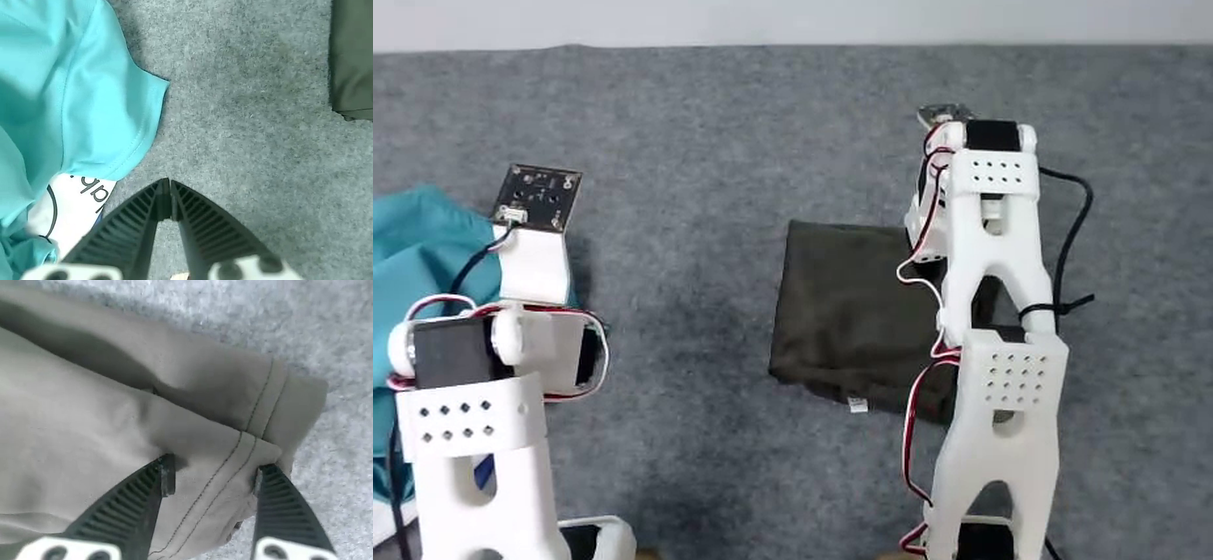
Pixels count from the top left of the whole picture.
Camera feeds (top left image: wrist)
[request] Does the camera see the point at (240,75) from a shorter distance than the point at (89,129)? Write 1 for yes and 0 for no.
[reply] 0
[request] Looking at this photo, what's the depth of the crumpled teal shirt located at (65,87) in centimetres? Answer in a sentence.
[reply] Its depth is about 19.0 cm.
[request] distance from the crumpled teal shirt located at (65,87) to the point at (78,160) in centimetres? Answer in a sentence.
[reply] The distance is about 5.7 cm.
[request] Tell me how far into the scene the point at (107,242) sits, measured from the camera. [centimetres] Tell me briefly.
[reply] Maybe 8.8 cm.
